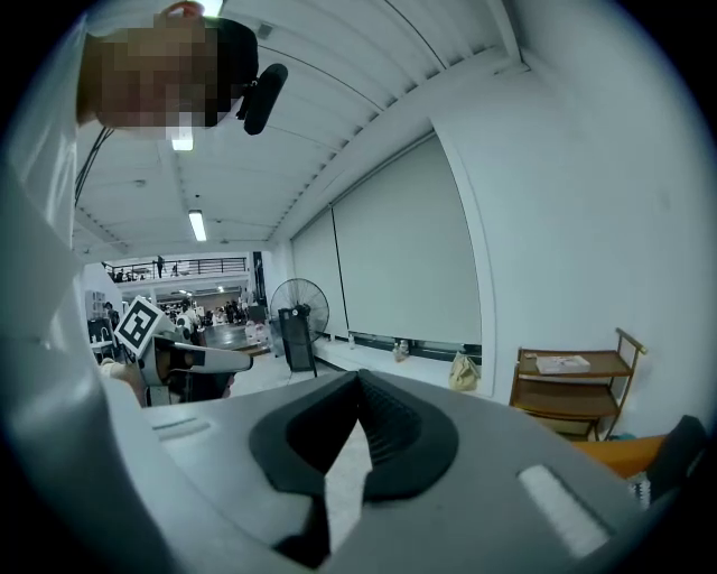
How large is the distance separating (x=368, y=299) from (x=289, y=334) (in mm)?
1326

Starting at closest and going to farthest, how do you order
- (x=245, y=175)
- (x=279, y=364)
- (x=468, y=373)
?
1. (x=468, y=373)
2. (x=245, y=175)
3. (x=279, y=364)

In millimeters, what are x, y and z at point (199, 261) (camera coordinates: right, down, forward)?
(-5533, -895, 4747)

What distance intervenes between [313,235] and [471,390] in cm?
309.0

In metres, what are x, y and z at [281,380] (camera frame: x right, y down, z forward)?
(-1.128, 1.413, 2.271)

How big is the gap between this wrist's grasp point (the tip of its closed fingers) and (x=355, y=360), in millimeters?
2129

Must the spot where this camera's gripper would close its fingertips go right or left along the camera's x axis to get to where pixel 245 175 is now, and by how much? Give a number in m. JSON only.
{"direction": "left", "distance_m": 1.487}

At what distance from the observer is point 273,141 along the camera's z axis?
1459 mm

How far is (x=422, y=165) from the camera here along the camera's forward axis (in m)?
1.313

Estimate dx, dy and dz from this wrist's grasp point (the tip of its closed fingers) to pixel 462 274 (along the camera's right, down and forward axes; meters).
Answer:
(0.836, -0.155, 1.109)

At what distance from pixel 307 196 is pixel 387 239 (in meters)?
1.636

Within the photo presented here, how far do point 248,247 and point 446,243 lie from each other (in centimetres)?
436.9

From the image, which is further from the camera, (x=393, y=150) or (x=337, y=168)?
(x=337, y=168)

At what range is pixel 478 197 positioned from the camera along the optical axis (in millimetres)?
928

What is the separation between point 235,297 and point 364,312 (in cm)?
534.7

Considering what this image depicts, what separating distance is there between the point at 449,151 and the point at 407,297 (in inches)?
51.99

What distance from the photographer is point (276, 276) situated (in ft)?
13.783

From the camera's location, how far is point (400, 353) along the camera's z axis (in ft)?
5.552

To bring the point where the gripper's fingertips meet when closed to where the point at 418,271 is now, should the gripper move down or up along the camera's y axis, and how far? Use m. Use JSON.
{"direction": "up", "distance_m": 0.193}

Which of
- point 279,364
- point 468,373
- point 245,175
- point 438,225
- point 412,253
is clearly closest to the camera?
point 468,373

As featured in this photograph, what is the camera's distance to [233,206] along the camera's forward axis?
7.841ft

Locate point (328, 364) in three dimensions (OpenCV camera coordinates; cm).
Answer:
(-46.0, 129.2, 267.0)

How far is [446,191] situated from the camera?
1.204 meters

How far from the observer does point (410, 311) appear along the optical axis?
5.347ft

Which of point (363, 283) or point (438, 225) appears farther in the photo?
point (363, 283)

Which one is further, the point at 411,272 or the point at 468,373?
the point at 411,272

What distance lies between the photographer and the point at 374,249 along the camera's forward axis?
6.262ft
